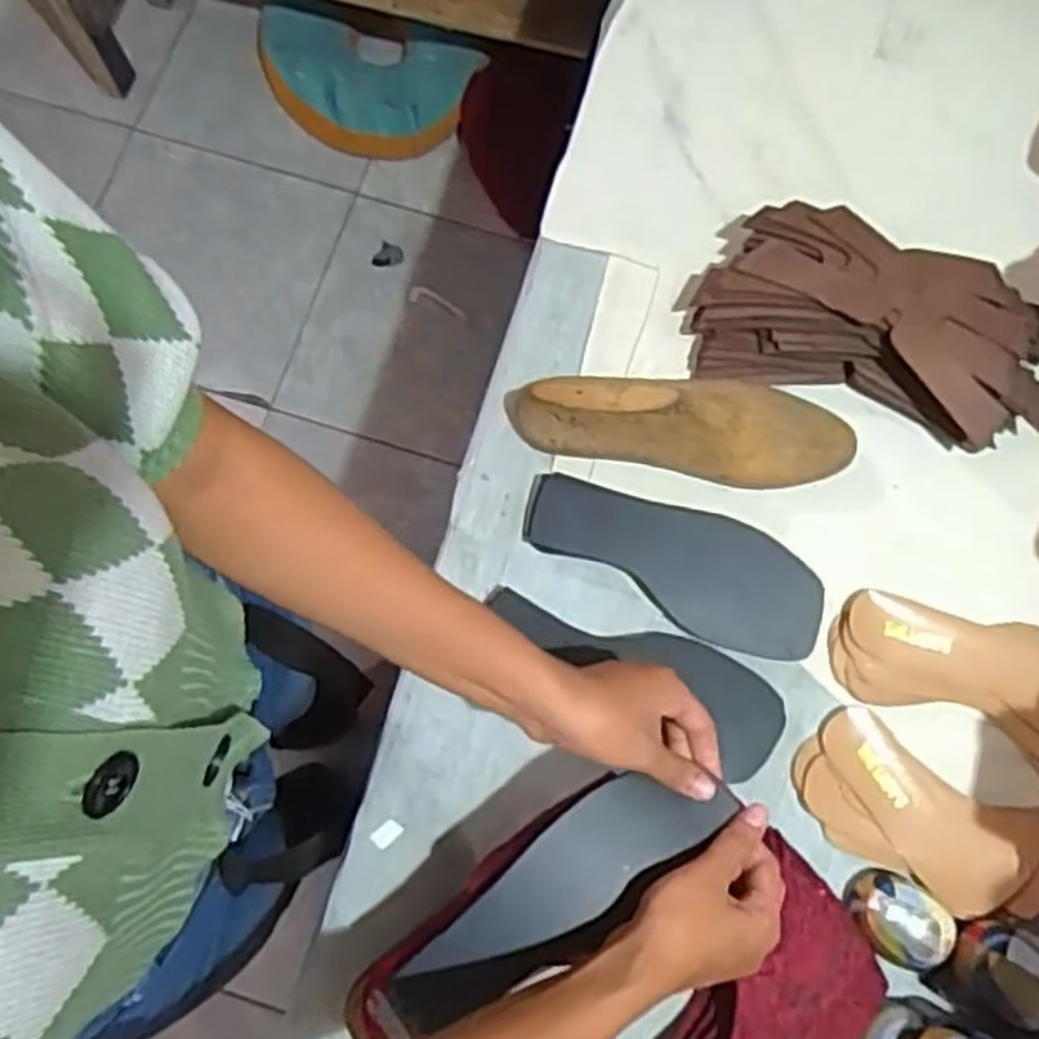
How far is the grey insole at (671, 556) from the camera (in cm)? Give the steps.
Edge pixels: (530, 496), (821, 623)
True size ≈ 22.6 cm
Size in pixels = √((821 - 530)² + (623 - 496)²) = 318 px
Focal length ≈ 950 px
Depth = focal length × true size / size in pixels = 950 × 22.6 / 318 = 67.5 cm
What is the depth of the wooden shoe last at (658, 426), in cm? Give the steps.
Edge pixels: (505, 396), (855, 455)
True size ≈ 25.2 cm
Size in pixels = √((855 - 505)² + (455 - 396)²) = 355 px
Depth = focal length × true size / size in pixels = 950 × 25.2 / 355 = 67.4 cm
